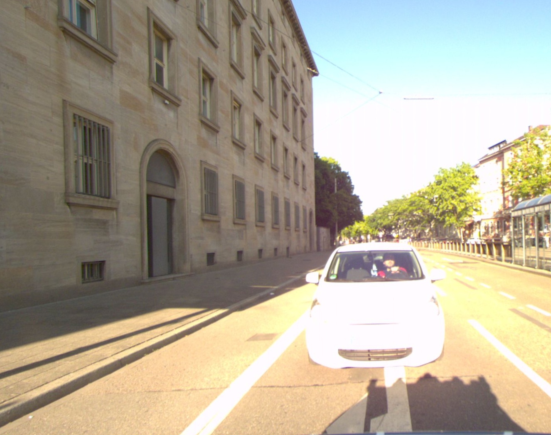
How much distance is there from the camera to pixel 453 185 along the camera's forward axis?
58.5m

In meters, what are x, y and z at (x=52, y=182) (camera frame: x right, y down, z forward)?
(-4.74, -0.73, 10.39)

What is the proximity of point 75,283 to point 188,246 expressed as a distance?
5240 mm

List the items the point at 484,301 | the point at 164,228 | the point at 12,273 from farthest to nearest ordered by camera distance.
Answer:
the point at 164,228, the point at 12,273, the point at 484,301

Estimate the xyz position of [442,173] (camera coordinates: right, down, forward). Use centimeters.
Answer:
(2927, -800, 6204)

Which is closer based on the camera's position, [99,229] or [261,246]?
[99,229]

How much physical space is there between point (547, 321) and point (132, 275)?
11.3m

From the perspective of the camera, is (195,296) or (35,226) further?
(195,296)

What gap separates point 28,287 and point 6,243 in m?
1.02

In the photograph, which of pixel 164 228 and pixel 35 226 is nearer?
pixel 35 226

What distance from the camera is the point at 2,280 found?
358 inches

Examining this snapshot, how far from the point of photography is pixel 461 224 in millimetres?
60336

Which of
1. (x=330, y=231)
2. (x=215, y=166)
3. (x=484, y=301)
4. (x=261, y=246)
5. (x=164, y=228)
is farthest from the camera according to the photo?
(x=330, y=231)

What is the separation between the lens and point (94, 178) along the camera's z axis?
473 inches

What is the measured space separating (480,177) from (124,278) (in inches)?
2597

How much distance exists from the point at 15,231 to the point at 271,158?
1846 centimetres

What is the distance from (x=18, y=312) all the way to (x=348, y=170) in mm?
55281

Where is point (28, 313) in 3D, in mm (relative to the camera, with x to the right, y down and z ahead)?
(-4842, 2040, 9455)

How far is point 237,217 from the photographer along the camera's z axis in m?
20.5

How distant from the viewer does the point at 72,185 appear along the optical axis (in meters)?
11.0

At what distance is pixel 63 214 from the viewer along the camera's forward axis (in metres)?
10.6

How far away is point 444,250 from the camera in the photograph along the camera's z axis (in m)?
33.3

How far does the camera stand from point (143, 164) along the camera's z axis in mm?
13432
